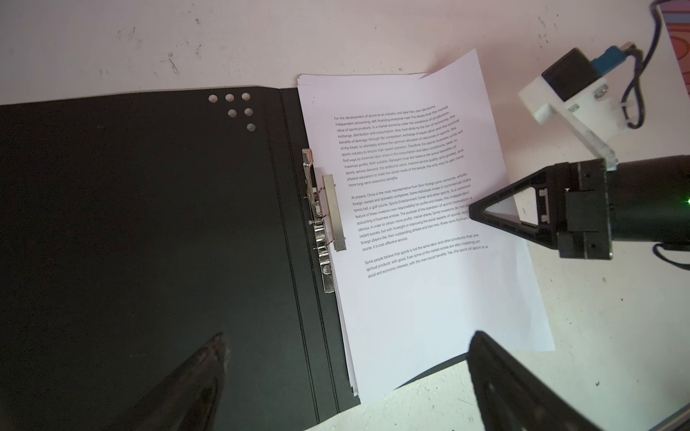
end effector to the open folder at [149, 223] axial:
4.9 inches
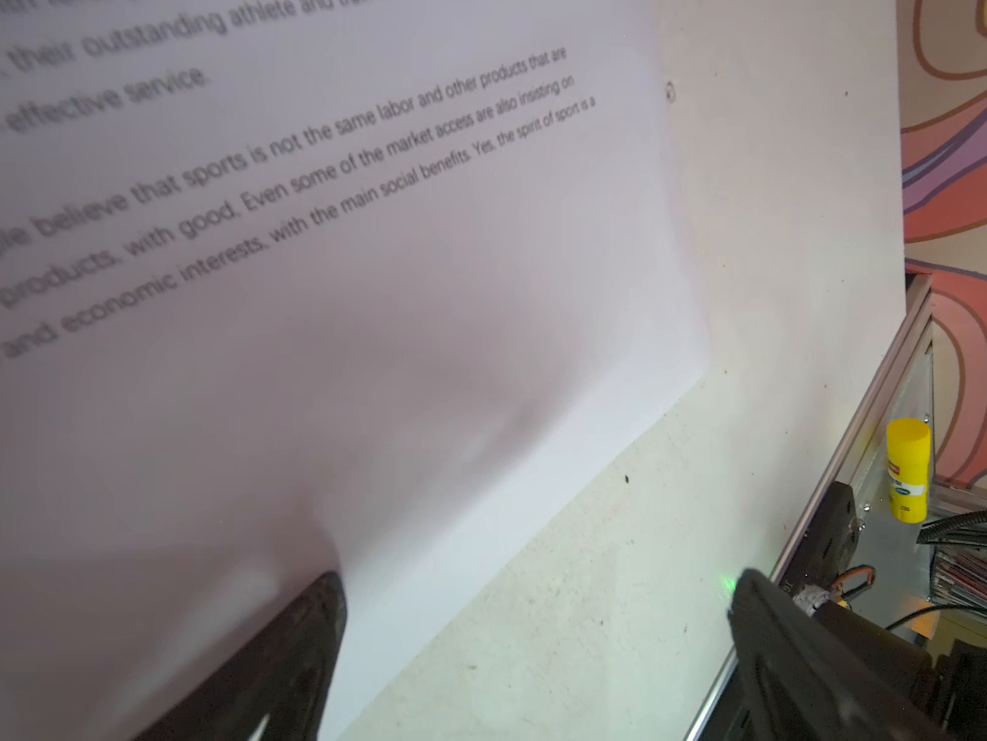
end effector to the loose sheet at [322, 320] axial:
0.9 inches
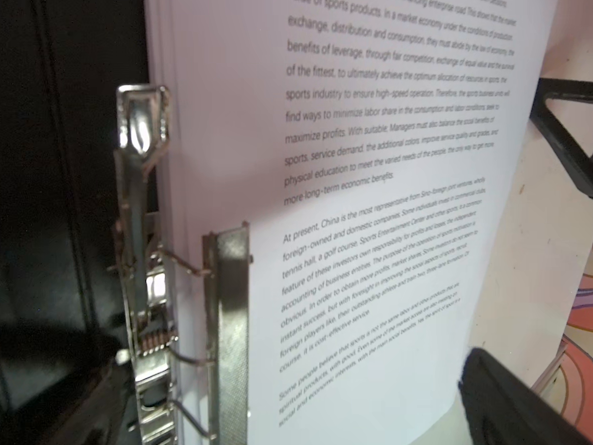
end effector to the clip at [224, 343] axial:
0.4 inches
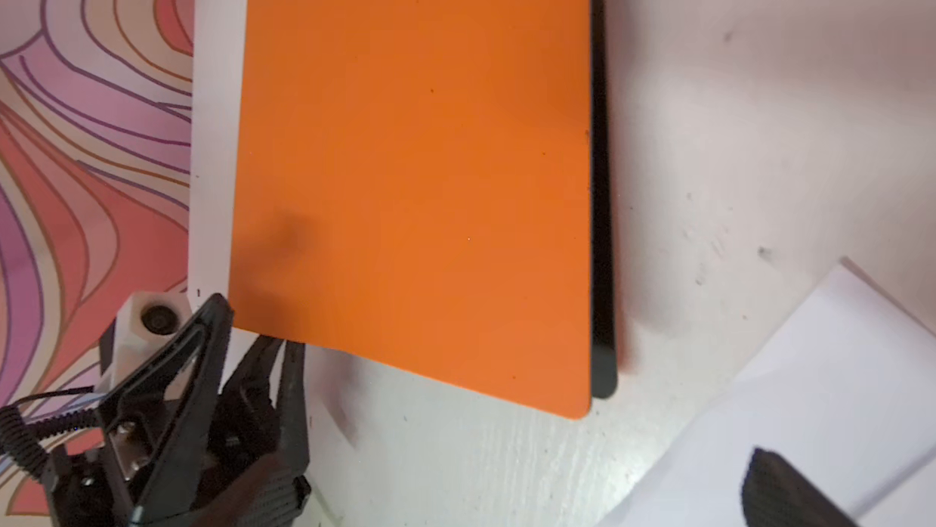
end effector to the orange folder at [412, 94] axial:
5.7 inches
